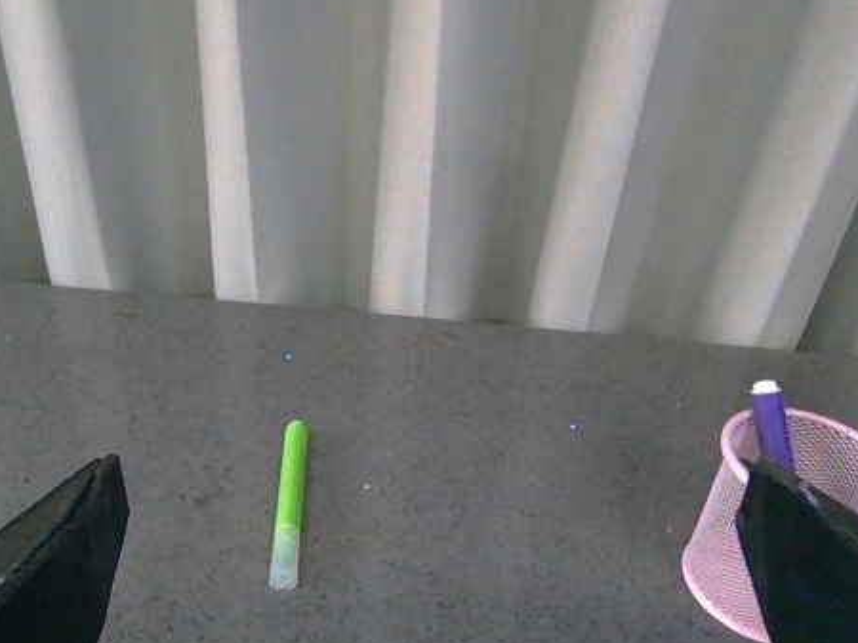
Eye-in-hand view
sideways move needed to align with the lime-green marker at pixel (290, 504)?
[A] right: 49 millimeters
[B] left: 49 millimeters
[B] left: 49 millimeters
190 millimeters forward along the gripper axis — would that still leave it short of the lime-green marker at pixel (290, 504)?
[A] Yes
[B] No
[A] Yes
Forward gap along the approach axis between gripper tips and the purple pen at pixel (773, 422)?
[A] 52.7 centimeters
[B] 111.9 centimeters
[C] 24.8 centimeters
[C] 24.8 centimeters
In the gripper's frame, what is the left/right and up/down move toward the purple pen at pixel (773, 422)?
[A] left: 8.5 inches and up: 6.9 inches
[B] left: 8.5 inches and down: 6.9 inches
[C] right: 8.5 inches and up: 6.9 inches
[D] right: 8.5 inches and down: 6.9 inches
[D] right: 8.5 inches and down: 6.9 inches
